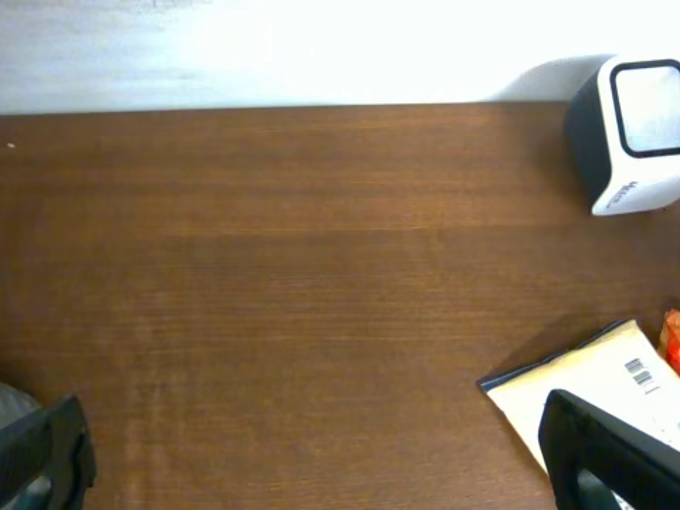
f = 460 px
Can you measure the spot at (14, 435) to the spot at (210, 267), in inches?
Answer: 13.5 inches
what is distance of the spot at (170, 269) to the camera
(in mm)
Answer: 406 millimetres
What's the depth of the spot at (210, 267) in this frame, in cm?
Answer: 40.9 centimetres
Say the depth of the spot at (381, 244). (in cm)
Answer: 42.7 centimetres
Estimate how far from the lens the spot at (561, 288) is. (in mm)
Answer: 418 millimetres
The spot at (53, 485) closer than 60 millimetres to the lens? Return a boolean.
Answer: False
